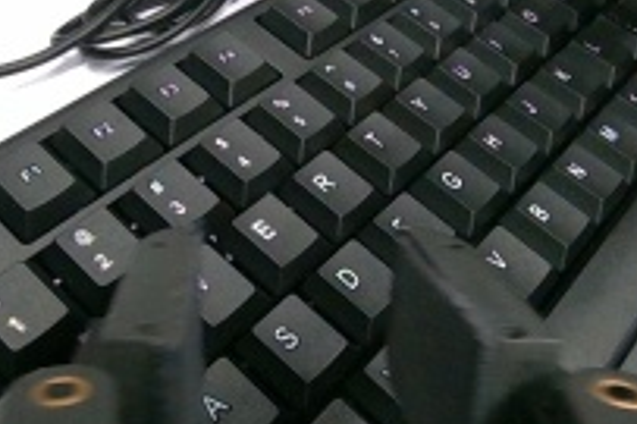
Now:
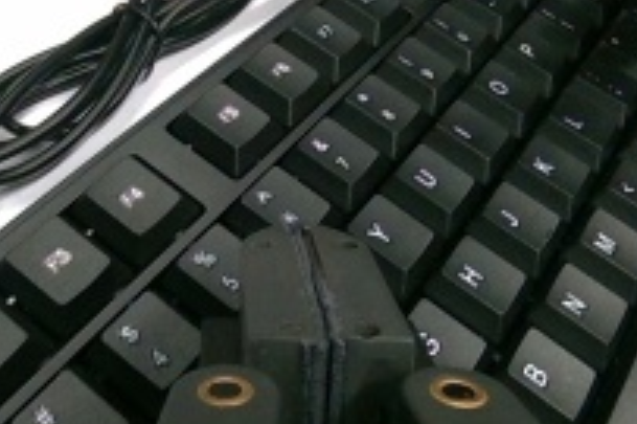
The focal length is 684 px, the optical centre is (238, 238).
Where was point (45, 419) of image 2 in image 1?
[157, 187]
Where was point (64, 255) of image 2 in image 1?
[174, 88]
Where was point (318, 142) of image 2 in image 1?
[375, 38]
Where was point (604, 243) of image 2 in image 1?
[607, 133]
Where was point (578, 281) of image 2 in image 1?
[583, 156]
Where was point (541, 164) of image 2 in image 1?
[561, 73]
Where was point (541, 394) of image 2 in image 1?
[542, 226]
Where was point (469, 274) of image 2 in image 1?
[491, 140]
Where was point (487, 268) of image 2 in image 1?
[507, 138]
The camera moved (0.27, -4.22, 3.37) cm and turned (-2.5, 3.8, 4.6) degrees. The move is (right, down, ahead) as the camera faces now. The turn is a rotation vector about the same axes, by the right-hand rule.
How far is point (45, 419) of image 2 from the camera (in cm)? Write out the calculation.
Match in image 1: (157, 187)
Lens distortion: small
Corrected for the turn = (157, 187) rotated by (2.5, -3.8, -4.6) degrees = (105, 165)
Disparity in y = 165 - 419 = -254 px
Pixels from centre = 165 - 238 = -73 px
Depth = (focal length · move down - pixels from centre · move ahead) / disparity = (684 · (-4.22) - (-73) · 3.37) / (-254) = (-2886.48 - (-246.01)) / (-254) = -2640.47 / (-254) = 10.4 cm
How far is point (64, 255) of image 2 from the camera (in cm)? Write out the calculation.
Match in image 1: (174, 88)
Lens distortion: small
Corrected for the turn = (174, 88) rotated by (2.5, -3.8, -4.6) degrees = (114, 62)
Disparity in y = 62 - 255 = -193 px
Pixels from centre = 62 - 238 = -176 px
Depth = (focal length · move down - pixels from centre · move ahead) / disparity = (684 · (-4.22) - (-176) · 3.37) / (-193) = (-2886.48 - (-593.12)) / (-193) = -2293.36 / (-193) = 11.9 cm
